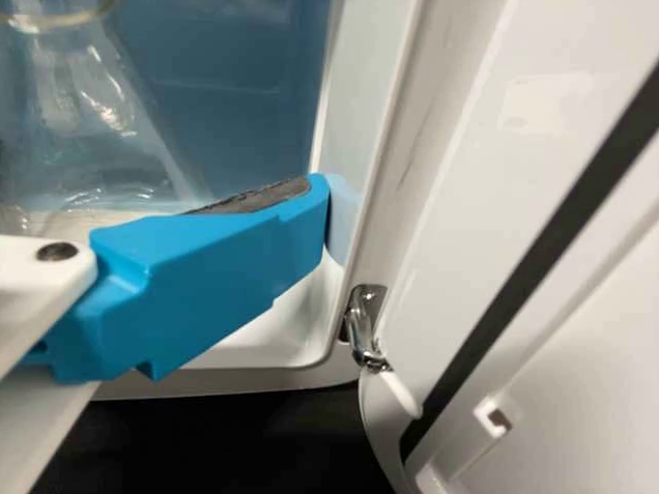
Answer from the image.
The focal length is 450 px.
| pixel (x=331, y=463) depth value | 181 millimetres |
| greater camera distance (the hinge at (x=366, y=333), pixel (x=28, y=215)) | pixel (x=28, y=215) |
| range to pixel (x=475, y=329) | 106 millimetres |
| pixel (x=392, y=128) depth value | 104 millimetres |
